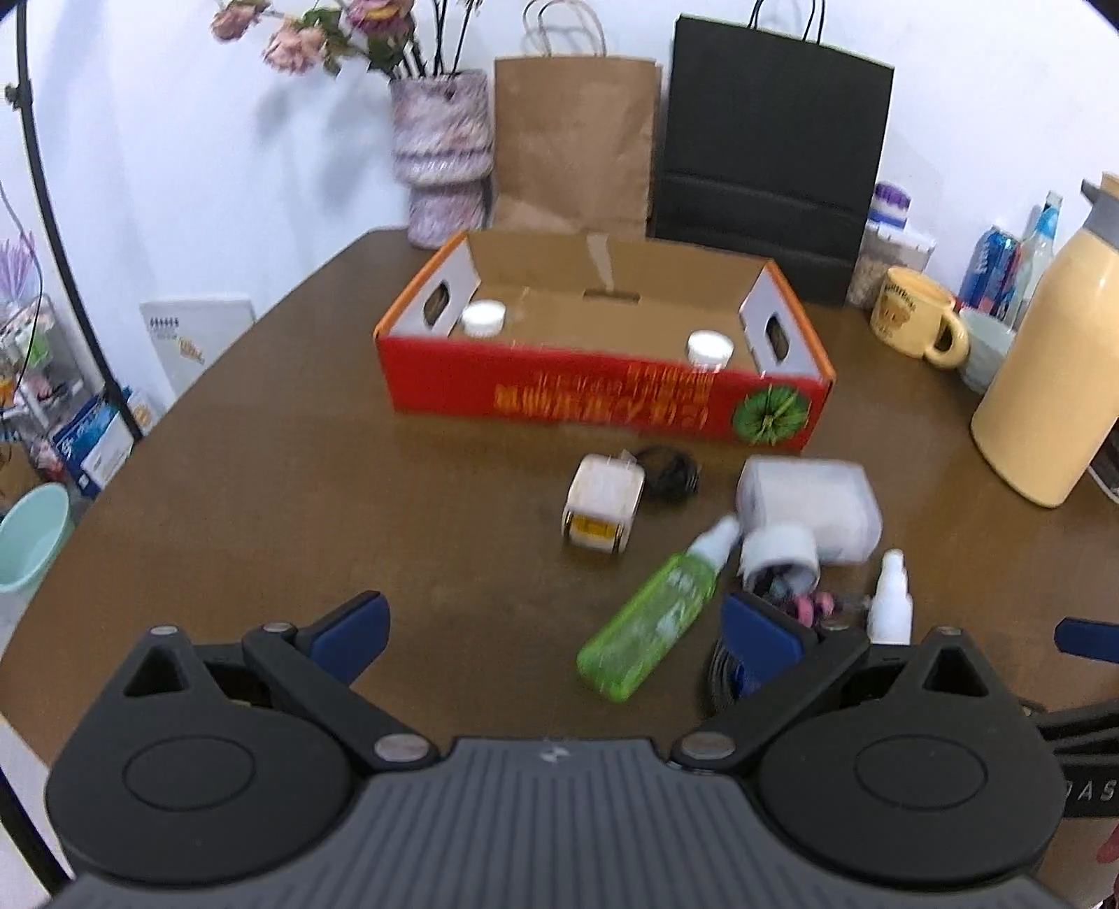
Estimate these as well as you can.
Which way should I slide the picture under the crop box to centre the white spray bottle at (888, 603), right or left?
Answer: Left
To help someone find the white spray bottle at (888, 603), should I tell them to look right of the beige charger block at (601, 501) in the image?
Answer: Yes
